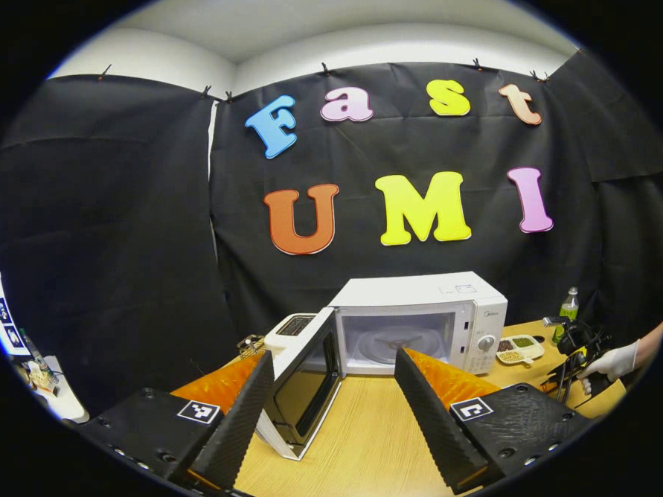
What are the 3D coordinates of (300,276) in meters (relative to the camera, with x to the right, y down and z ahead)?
(-0.115, 0.119, 0.883)

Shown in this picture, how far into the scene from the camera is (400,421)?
33.0cm

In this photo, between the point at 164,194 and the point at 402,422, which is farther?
the point at 164,194

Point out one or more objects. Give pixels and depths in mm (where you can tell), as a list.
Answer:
- small wire basket (251, 345)
- toaster (293, 326): 580 mm
- white microwave (416, 319)

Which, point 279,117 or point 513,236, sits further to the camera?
point 279,117

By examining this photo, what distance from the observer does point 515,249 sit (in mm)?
675

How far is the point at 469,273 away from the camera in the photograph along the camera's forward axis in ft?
1.94

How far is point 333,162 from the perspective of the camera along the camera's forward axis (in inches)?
33.54

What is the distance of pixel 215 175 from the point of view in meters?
0.94

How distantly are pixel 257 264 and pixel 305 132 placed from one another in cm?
64.3

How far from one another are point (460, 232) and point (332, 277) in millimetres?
497

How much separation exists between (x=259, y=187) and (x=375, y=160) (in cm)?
47.4

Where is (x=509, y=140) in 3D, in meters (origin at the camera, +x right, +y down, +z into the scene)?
(0.701, -0.496, 0.654)

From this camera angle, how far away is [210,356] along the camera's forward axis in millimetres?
819

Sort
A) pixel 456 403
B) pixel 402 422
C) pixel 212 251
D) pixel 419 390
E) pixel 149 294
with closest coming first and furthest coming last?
pixel 456 403 < pixel 419 390 < pixel 402 422 < pixel 149 294 < pixel 212 251

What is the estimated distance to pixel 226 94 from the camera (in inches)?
36.71

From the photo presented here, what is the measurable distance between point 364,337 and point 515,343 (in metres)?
0.46

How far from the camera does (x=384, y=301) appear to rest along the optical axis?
18.56 inches
